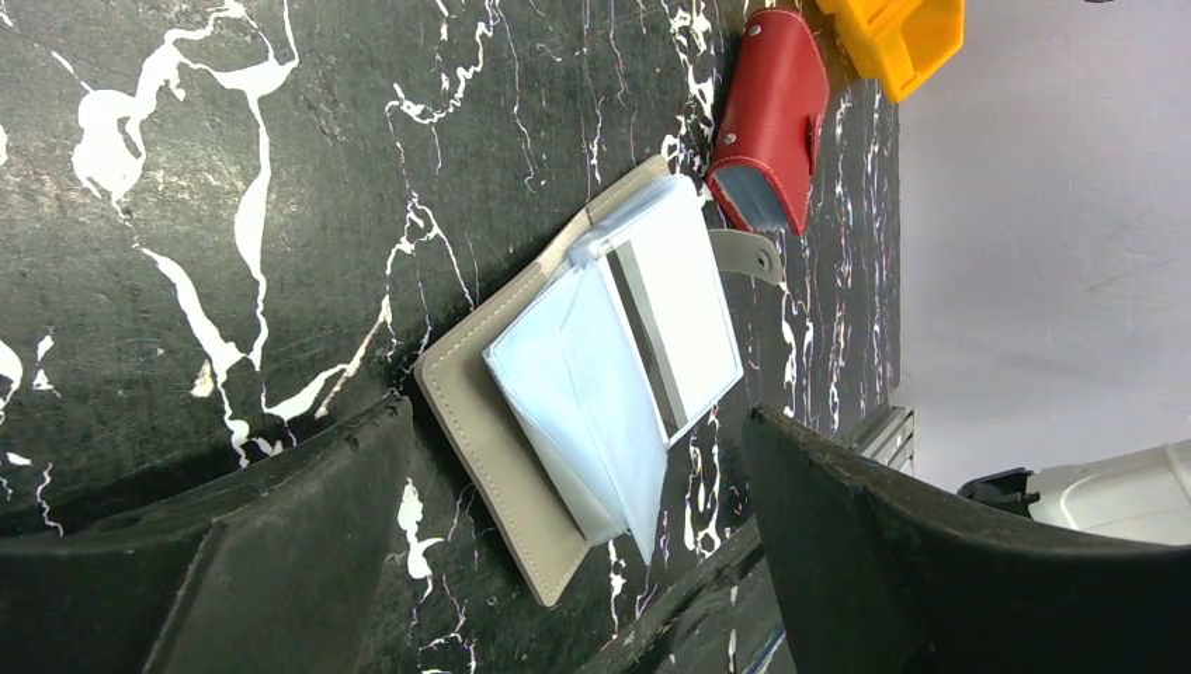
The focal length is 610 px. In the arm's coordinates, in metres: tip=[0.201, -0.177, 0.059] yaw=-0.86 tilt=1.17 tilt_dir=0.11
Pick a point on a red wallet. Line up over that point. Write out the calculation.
Red wallet: pixel (771, 127)
Spot straight below the gripper: (463, 403)
Offset right in the image ≈ 0.179 m
Offset up in the image ≈ 0.123 m
Image right, in the arm's axes = (cos(yaw), sin(yaw)) = (cos(-0.86), sin(-0.86)) = (0.652, -0.758)
Image up, in the arm's axes = (-sin(yaw), cos(yaw)) = (0.758, 0.652)
Move = offset right × image right + offset up × image up = 0.179 × (0.652, -0.758) + 0.123 × (0.758, 0.652) = (0.210, -0.055) m
Goal = tip + move = (0.201, -0.177) + (0.210, -0.055) = (0.411, -0.232) m
Length of the move = √(0.210² + (-0.055)²) = 0.217 m
Lined up before the move (within 0.02 m)? 0.217 ≥ 0.02, so no
